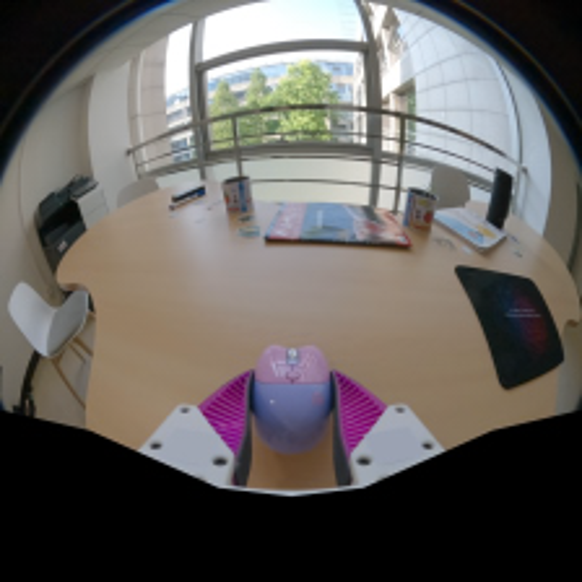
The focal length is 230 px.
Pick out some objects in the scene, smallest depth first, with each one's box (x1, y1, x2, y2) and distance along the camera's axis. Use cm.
1. white paper booklet: [434, 208, 507, 252], 47.0 cm
2. white chair: [429, 166, 470, 208], 101.3 cm
3. white chair: [117, 177, 158, 208], 124.4 cm

